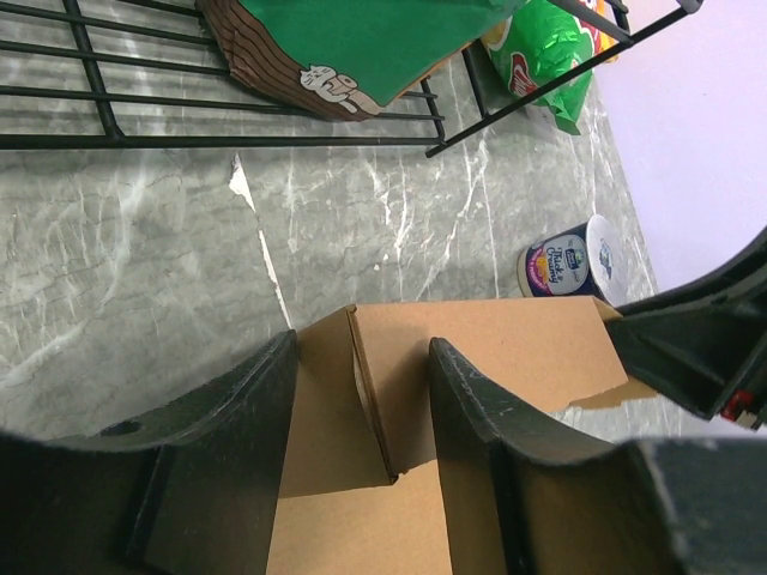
Suppose the green crisp bag at pixel [536, 44] gets bumped rightward in the photo. Does that move it toward the centre?
Answer:
no
Which image half, right or left, should the arm drop a lid in so it shares a side with the part of the green crisp bag at pixel [536, 44]?
Answer:
right
